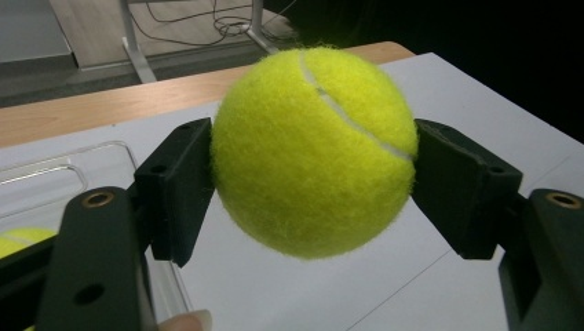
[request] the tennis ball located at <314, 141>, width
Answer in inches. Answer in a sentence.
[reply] A grasp on the tennis ball located at <314, 141> requires a jaw opening of about 2.6 inches.
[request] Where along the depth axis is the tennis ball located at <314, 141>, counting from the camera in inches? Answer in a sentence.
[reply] The z-distance from the camera to the tennis ball located at <314, 141> is 3.2 inches.
